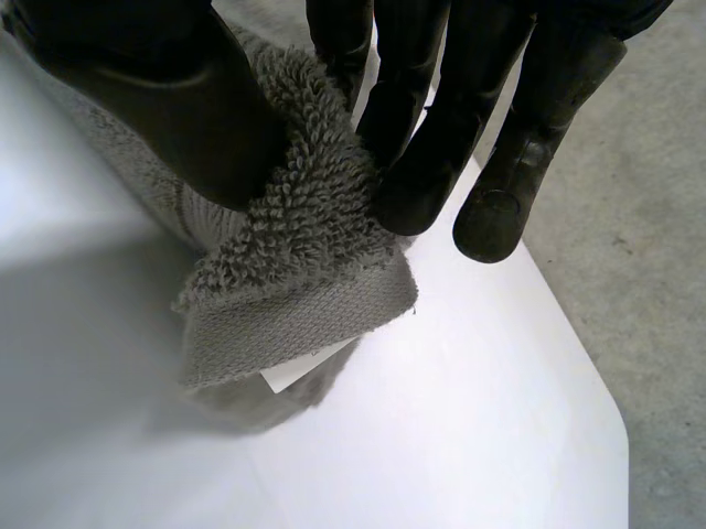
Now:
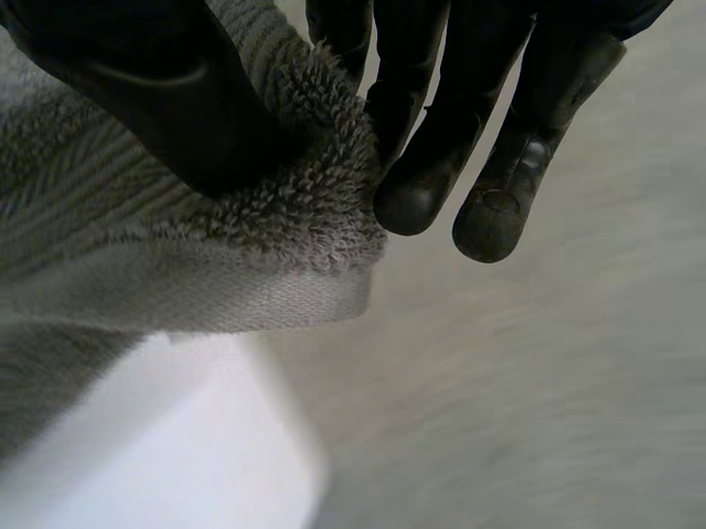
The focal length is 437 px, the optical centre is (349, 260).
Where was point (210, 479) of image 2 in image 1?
[551, 399]
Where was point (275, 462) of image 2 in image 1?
[587, 396]
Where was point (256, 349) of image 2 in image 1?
[543, 279]
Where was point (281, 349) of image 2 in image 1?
[572, 279]
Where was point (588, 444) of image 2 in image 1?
out of view
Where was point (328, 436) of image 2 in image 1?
[628, 379]
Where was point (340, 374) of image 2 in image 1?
[651, 306]
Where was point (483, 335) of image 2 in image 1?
out of view
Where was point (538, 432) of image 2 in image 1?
out of view
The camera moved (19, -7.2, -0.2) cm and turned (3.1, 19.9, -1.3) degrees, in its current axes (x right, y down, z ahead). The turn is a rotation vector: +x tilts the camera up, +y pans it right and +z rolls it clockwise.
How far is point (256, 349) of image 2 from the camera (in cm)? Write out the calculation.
In image 1: (543, 279)
Lens distortion: small
Without the rotation = (543, 279) rotated by (-3.1, -19.9, 1.3) degrees = (380, 303)
Shift in x = 380 - 256 = 124 px
Pixels from centre = 380 - 349 = 31 px
Depth = (focal length * move right - pixels from centre * move ahead) / shift = (437 * 19 - 31 * (-0.2)) / 124 = (8303 - (-6.2)) / 124 = 8309.2 / 124 = 67.0 cm
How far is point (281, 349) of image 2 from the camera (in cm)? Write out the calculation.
In image 1: (572, 279)
Lens distortion: small
Without the rotation = (572, 279) rotated by (-3.1, -19.9, 1.3) degrees = (403, 303)
Shift in x = 403 - 281 = 122 px
Pixels from centre = 403 - 349 = 54 px
Depth = (focal length * move right - pixels from centre * move ahead) / shift = (437 * 19 - 54 * (-0.2)) / 122 = (8303 - (-10.8)) / 122 = 8313.8 / 122 = 68.1 cm
